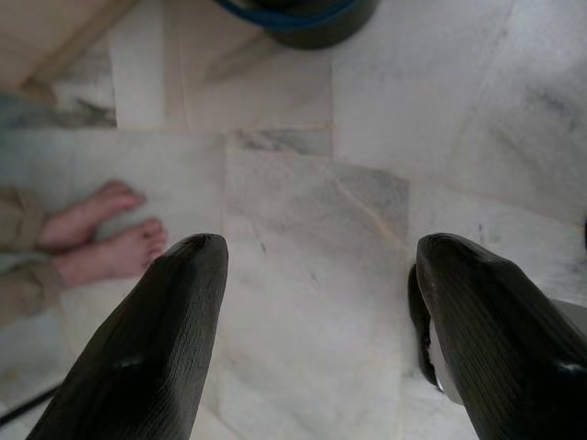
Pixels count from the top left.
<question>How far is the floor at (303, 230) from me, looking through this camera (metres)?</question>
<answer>0.643</answer>
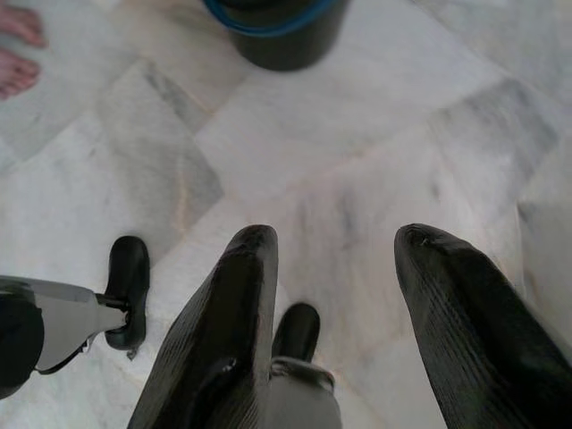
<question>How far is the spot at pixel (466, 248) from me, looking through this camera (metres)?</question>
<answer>0.075</answer>
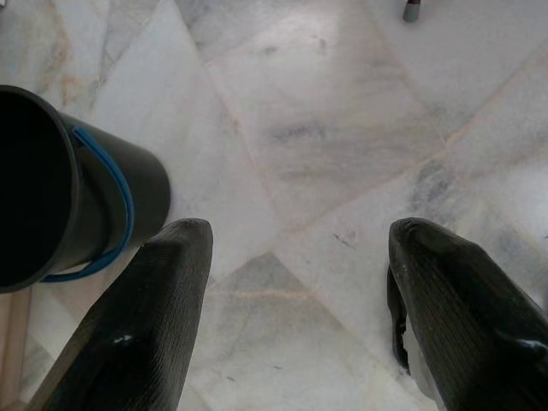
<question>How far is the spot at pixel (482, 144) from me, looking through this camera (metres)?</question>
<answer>0.587</answer>
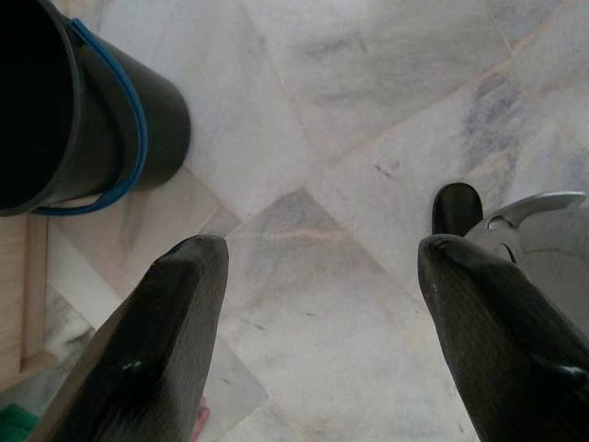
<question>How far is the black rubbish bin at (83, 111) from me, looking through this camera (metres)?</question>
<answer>0.431</answer>
